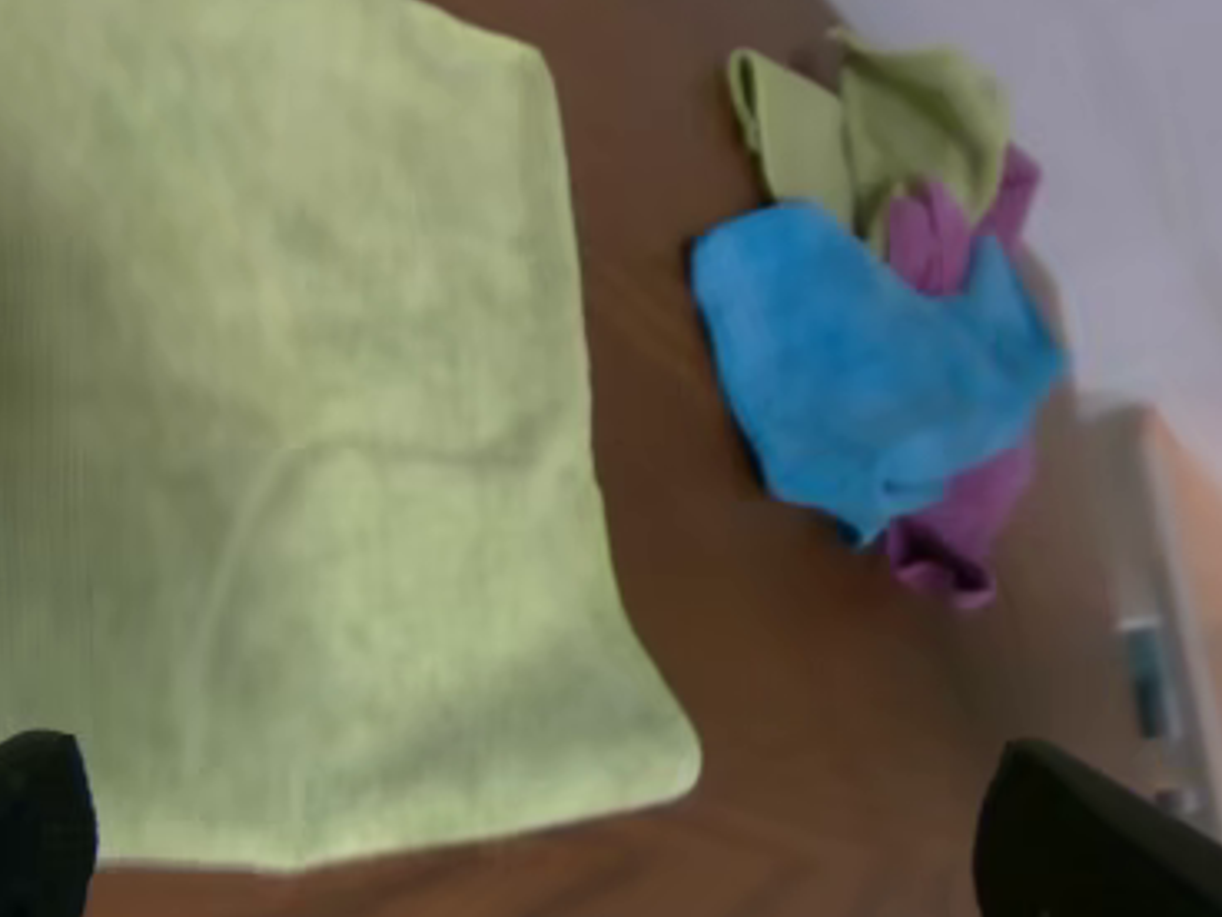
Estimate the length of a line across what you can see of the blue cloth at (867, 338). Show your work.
Physical size ≈ 15.5 cm
Opposite edges: (789, 204), (949, 476)
Apparent size = √((949 − 789)² + (476 − 204)²) = 316 px
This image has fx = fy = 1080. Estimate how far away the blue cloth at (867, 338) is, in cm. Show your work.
Depth = focal length × physical size / apparent size = 1080 × 15.5 / 316 = 53.0 cm
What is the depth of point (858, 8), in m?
0.75
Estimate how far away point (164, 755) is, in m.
0.23
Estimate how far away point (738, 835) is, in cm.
40.2
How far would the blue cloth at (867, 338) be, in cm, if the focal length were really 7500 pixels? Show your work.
Depth = focal length × physical size / apparent size = 7500 × 15.5 / 316 = 367.9 cm
